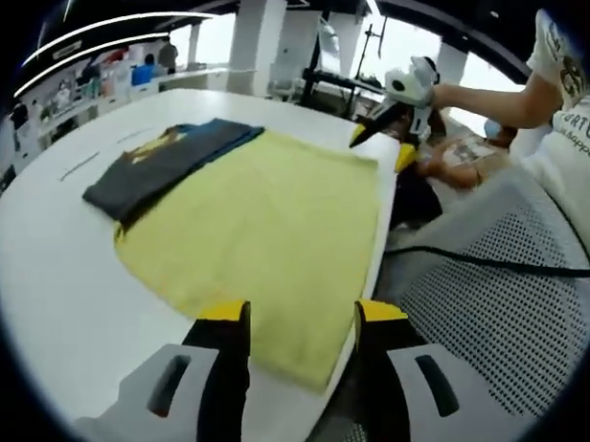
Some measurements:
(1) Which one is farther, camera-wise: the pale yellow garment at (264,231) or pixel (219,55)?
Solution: Pixel (219,55)
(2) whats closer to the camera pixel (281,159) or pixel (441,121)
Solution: Pixel (281,159)
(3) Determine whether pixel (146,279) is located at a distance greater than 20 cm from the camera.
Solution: Nope
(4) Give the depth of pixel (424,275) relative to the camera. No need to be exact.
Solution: 14 cm
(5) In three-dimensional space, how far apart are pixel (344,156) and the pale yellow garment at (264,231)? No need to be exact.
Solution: 24 cm
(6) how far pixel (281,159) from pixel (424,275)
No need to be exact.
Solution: 26 cm
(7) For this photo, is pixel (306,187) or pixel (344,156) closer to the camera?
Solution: Pixel (306,187)
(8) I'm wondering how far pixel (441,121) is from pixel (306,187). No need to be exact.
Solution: 168 cm
